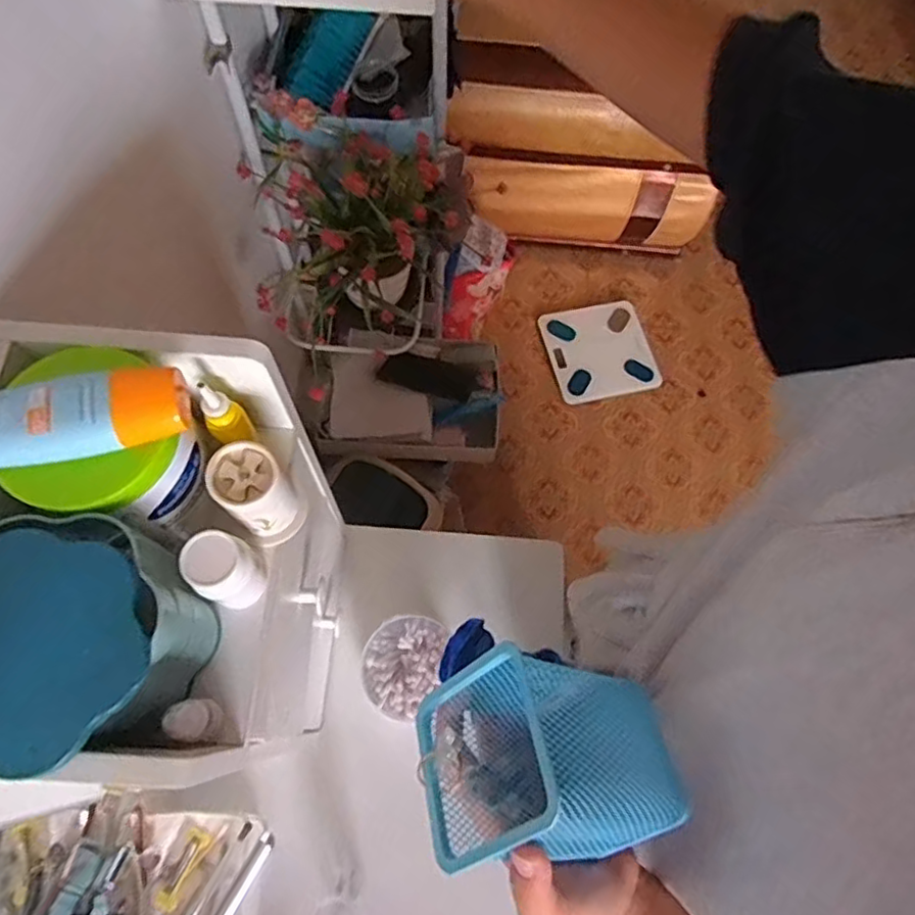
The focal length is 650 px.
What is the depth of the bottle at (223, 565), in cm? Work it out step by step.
Edges: (179, 571), (266, 571)
Actual span: about 5.0 cm
Span in the image = 266 - 179 = 87 px
Distance = focal length * actual span / span in the image = 650 * 5.0 / 87 = 37.4 cm
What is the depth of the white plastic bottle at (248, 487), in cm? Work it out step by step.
Edges: (215, 451), (300, 527)
Actual span: about 6.9 cm
Span in the image = sqrt((300 - 215)^2 + (527 - 451)^2) = 114 px
Distance = focal length * actual span / span in the image = 650 * 6.9 / 114 = 39.3 cm
